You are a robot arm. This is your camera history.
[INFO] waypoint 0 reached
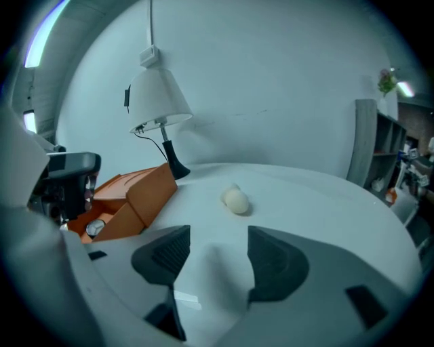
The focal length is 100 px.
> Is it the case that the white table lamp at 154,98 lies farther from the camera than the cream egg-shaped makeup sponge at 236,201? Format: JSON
{"result": true}
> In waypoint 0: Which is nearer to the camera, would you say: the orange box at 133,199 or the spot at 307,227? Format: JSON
{"result": "spot at 307,227"}
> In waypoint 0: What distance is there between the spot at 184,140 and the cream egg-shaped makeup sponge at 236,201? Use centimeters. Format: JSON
{"result_cm": 39.4}
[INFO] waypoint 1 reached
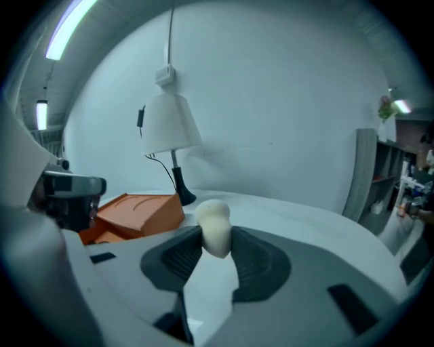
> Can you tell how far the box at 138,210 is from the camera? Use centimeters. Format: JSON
{"result_cm": 21.0}
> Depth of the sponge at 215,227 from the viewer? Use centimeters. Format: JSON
{"result_cm": 10.1}
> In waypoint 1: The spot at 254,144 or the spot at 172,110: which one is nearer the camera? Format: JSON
{"result": "spot at 172,110"}
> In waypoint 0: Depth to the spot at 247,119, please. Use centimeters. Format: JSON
{"result_cm": 37.3}
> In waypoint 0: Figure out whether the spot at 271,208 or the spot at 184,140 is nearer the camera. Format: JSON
{"result": "spot at 271,208"}
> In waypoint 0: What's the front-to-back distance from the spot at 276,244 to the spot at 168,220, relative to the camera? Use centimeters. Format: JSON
{"result_cm": 12.2}
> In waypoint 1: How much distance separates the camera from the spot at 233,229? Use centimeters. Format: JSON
{"result_cm": 9.8}
